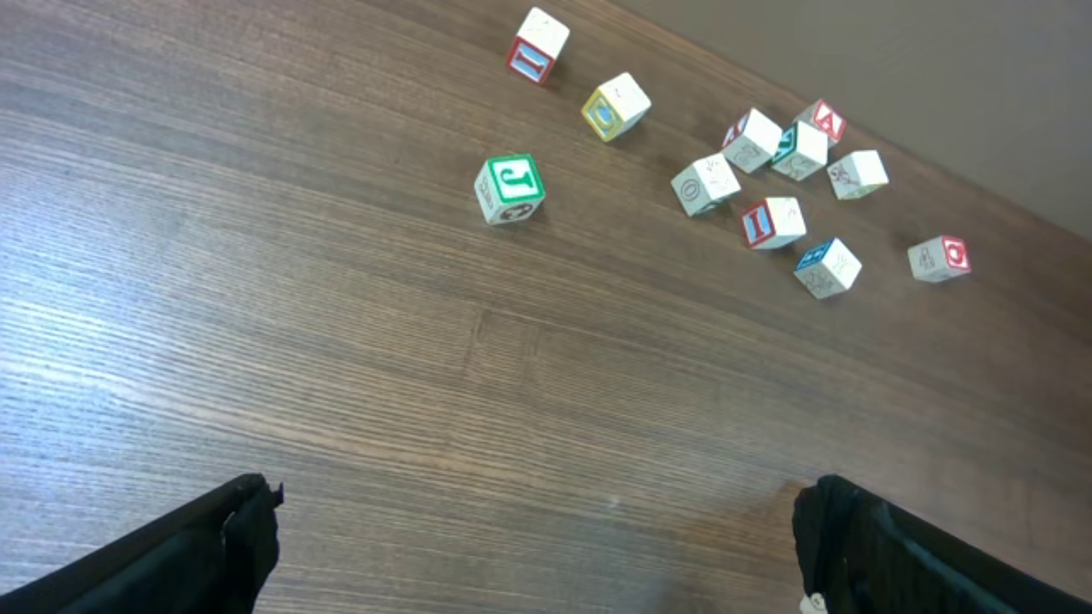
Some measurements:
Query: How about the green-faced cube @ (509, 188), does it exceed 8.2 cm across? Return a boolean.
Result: false
